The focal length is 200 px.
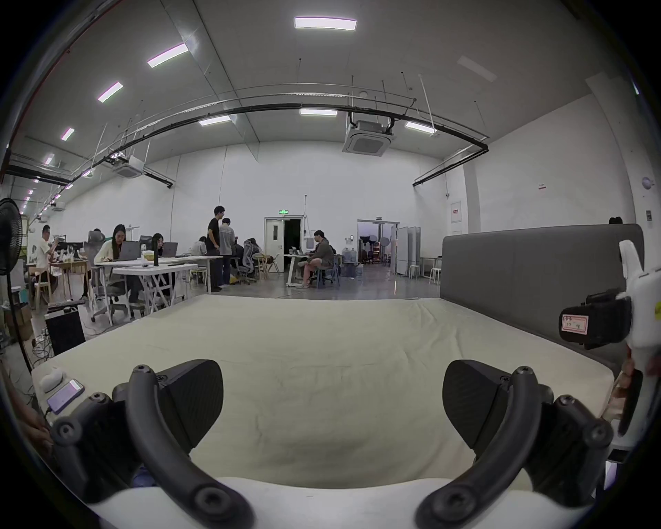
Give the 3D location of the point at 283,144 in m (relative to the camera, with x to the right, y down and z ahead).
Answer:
(-1.889, -4.826, 6.719)

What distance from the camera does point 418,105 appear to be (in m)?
4.041

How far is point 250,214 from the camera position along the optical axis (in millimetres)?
6834

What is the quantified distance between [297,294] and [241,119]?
18.282 ft

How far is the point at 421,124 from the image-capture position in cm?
330.5

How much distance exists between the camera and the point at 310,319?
1.001m

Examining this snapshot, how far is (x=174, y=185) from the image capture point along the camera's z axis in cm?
627.7

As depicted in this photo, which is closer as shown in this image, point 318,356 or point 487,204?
point 318,356

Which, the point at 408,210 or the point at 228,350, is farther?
the point at 408,210

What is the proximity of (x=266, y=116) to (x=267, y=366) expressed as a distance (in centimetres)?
718.8

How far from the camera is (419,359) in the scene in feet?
1.889

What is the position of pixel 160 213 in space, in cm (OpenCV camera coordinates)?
(-744.5, -225.9, 627.7)

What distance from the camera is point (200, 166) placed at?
637.7 cm

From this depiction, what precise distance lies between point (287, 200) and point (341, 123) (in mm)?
3441

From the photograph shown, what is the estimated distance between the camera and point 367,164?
7130 millimetres

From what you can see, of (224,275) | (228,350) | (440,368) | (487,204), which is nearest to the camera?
(440,368)

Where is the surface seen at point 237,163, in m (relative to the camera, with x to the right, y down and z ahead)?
(-3.746, -4.065, 6.580)

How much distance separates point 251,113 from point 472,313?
7.327 m

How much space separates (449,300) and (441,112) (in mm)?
6141

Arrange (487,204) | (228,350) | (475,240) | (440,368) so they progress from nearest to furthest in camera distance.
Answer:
(440,368)
(228,350)
(475,240)
(487,204)

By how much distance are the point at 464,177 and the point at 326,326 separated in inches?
335.62

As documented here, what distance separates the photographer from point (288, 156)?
22.289ft

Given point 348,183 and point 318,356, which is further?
point 348,183
